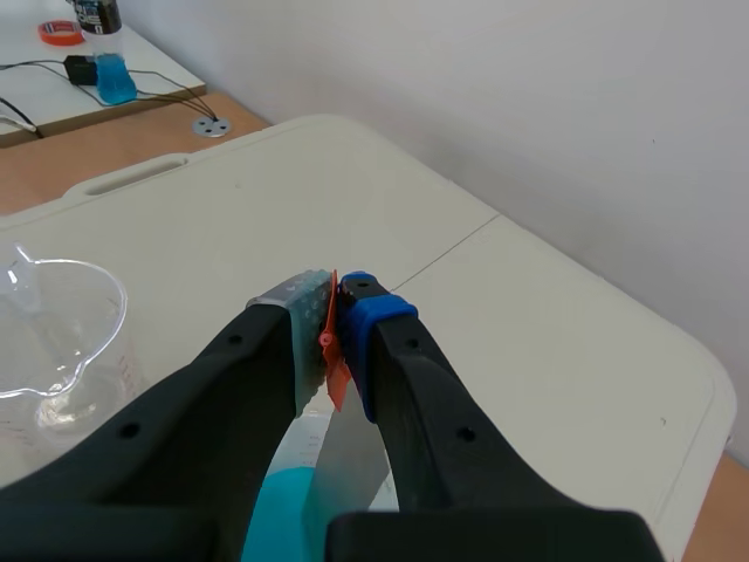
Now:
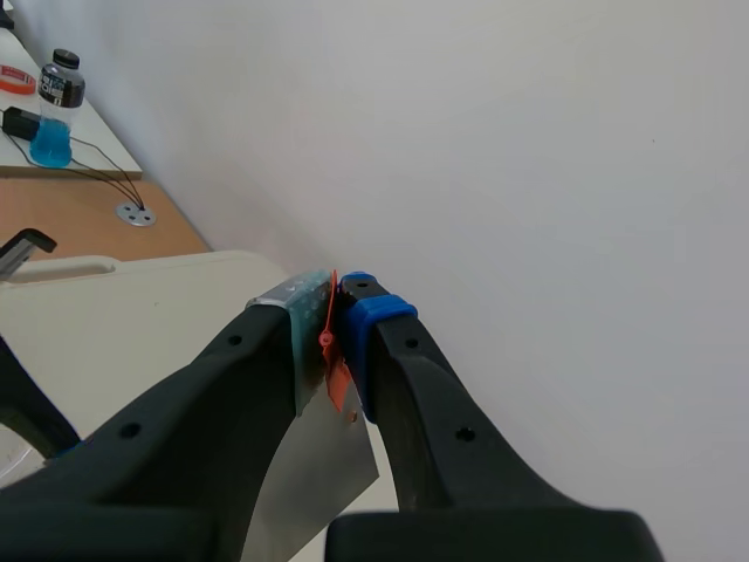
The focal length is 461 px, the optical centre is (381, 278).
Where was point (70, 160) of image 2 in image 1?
[137, 92]
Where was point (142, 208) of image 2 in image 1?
[215, 120]
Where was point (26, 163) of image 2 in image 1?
[99, 106]
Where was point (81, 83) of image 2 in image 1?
[111, 1]
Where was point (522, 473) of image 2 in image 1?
on the gripper
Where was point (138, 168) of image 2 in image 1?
[200, 81]
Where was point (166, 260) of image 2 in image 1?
[237, 141]
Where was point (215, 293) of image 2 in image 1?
[296, 161]
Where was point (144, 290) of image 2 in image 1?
[222, 175]
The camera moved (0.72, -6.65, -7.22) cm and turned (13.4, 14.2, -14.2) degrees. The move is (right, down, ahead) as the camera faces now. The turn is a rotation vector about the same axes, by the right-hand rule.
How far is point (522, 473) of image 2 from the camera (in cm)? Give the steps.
Same point in image 1: it moves with the camera, so can't triangulate
Depth by eye ≈ 5.9 cm
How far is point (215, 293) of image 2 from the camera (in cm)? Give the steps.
Same point in image 1: (296, 161)
Lens distortion: small
Without the rotation = (296, 161) rotated by (-13.4, -14.2, 14.2) degrees = (196, 234)
Disparity in y = 234 − 293 = -59 px
Pixels from centre = 234 − 278 = -44 px
Depth = (focal length × move down − pixels from centre × move ahead) / disparity = (461 × (-6.65) − (-44) × (-7.22)) / (-59) = (-3065.65 − 317.68) / (-59) = -3383.33 / (-59) = 57.3 cm
